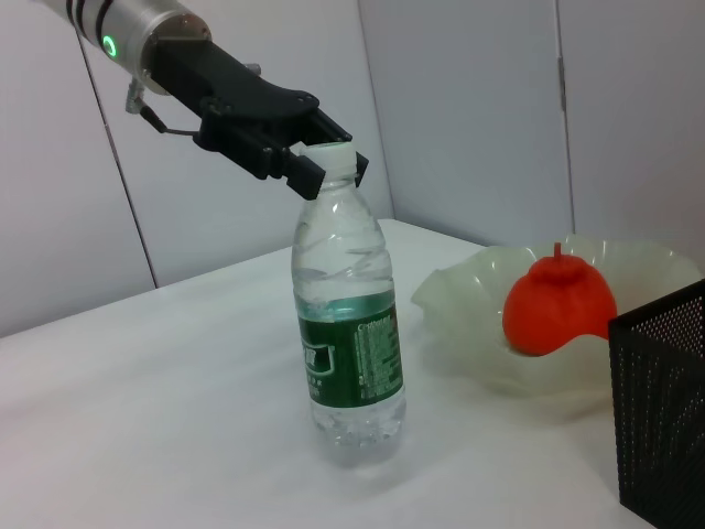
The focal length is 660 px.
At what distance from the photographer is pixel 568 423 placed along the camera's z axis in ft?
1.456

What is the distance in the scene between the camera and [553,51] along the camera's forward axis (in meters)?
0.614

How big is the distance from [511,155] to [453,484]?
0.411 meters

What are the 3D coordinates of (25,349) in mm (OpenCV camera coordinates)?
(-371, 93, 750)

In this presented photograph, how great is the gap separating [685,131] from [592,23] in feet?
0.409

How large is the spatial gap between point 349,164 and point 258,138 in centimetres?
5.5

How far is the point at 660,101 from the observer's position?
1.724ft

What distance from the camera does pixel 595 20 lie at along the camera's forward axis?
1.834ft

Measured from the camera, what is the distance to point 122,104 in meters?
0.836

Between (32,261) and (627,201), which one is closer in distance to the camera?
(627,201)

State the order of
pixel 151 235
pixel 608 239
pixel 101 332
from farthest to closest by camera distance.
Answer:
1. pixel 151 235
2. pixel 101 332
3. pixel 608 239

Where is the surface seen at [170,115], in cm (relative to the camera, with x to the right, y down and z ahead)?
(-24.3, -19.4, 86.2)

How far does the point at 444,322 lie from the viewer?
1.730ft

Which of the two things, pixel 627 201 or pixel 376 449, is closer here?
pixel 376 449

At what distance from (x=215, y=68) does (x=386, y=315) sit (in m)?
0.187

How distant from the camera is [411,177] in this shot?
94.7cm

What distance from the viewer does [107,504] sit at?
454mm
